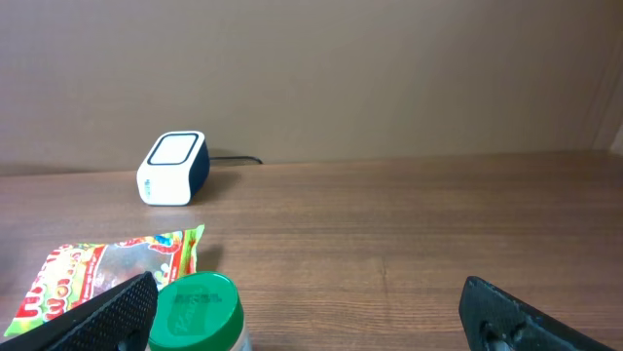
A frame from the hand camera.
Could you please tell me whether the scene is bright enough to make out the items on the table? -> Yes, the lighting is a little dim, but the items can be made out clearly.
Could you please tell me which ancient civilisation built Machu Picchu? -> The Inca
Are the camera and the spot at (174, 167) less than 1.1 m apart? -> yes
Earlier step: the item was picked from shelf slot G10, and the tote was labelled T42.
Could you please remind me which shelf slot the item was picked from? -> The item was picked from shelf slot G10.
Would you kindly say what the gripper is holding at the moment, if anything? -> Nothing, it is empty.
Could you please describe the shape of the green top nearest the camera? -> Round
